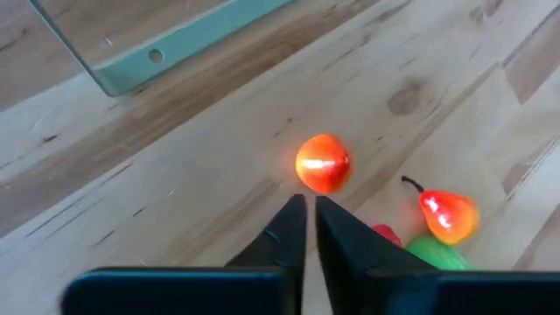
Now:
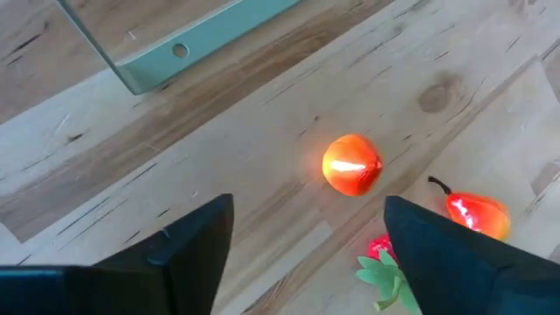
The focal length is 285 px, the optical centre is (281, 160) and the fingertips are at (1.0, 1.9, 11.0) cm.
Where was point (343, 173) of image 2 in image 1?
[314, 170]
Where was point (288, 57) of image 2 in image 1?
[261, 62]
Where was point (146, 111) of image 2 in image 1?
[122, 113]
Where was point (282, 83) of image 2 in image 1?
[256, 87]
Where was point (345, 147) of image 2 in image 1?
[315, 145]
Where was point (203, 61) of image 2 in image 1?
[178, 66]
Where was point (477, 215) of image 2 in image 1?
[448, 213]
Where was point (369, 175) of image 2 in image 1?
[339, 171]
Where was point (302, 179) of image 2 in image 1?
[277, 179]
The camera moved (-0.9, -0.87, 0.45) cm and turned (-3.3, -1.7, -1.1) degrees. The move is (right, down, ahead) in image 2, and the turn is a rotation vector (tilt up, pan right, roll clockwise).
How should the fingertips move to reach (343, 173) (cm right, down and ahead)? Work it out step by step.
Match in image 1: (314, 170)
Lens distortion: small
Corrected for the turn = (314, 170) rotated by (3.3, 1.7, 1.1) degrees = (323, 154)
Shift in x = 323 - 343 = -20 px
Pixels from centre = 323 - 281 = 42 px
Depth = (focal length * move right - pixels from centre * move ahead) / shift = (285 * (-0.9) - 42 * 0.45) / (-20) = (-256.5 - 18.9) / (-20) = -275.4 / (-20) = 13.8 cm
Right of the camera = (x - centre x) * depth / focal length = (343 - 281) * 13.8 / 285 = 3.0 cm
Down from the camera = (y - centre y) * depth / focal length = (173 - 160) * 13.8 / 285 = 0.6 cm
Offset = (right, down, depth) - fingertips = (3.0, 0.6, 13.8) - (1.0, 1.9, 11.0) = (2.0, -1.3, 2.8) cm
Would the fingertips close on that exact spot? no
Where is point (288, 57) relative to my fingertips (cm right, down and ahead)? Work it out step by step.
Match in image 1: (261, 62)
Lens distortion: small
Corrected for the turn = (261, 62) rotated by (3.3, 1.7, 1.1) degrees = (271, 43)
Shift in x = 271 - 288 = -17 px
Pixels from centre = 271 - 281 = -10 px
Depth = (focal length * move right - pixels from centre * move ahead) / shift = (285 * (-0.9) - (-10) * 0.45) / (-17) = (-256.5 - (-4.5)) / (-17) = -252 / (-17) = 14.8 cm
Right of the camera = (x - centre x) * depth / focal length = (288 - 281) * 14.8 / 285 = 0.4 cm
Down from the camera = (y - centre y) * depth / focal length = (57 - 160) * 14.8 / 285 = -5.3 cm
Offset = (right, down, depth) - fingertips = (0.4, -5.3, 14.8) - (1.0, 1.9, 11.0) = (-0.6, -7.2, 3.8) cm
Would the fingertips close on that exact spot? no
